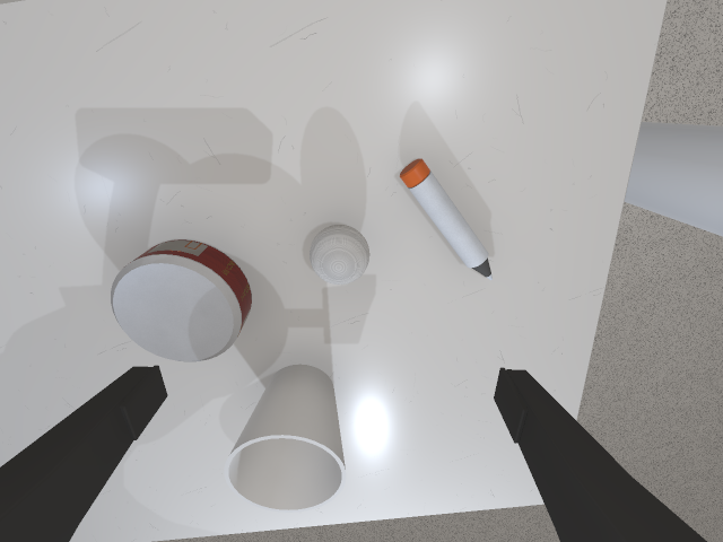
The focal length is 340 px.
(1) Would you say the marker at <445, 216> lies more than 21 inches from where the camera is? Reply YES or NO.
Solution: NO
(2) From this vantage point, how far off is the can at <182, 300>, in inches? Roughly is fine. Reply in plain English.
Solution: That's 9 inches.
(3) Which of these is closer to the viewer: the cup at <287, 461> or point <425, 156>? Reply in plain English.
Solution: That would be point <425, 156>.
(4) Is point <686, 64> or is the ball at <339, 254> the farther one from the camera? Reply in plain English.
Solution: The farther one is point <686, 64>.
